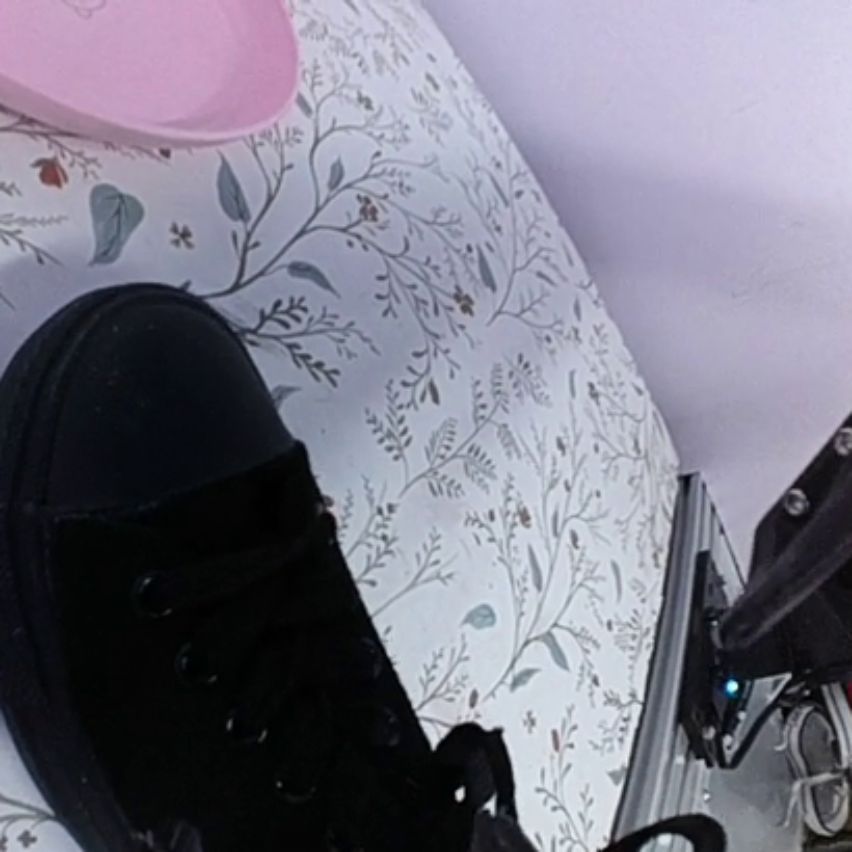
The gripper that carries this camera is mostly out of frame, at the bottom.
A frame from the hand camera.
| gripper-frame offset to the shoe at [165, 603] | left by 0.033 meters / up by 0.010 meters / forward by 0.048 meters |
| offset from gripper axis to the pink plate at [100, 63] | left by 0.082 meters / up by 0.131 meters |
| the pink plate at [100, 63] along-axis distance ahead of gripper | 0.187 meters |
